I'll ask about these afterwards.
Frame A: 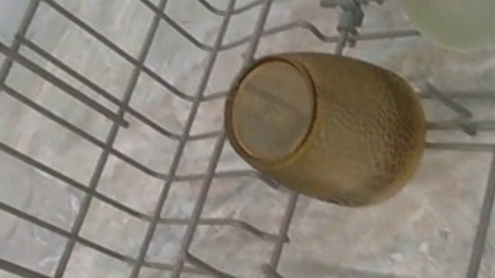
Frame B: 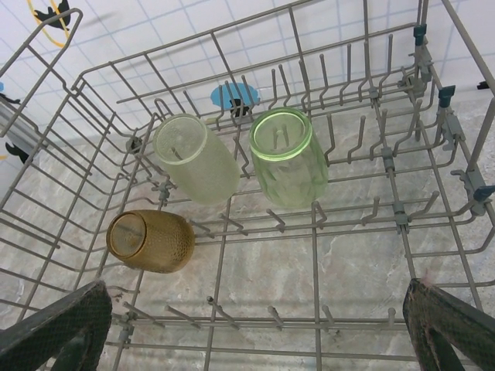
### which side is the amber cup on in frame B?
Left.

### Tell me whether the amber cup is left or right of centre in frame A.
Right.

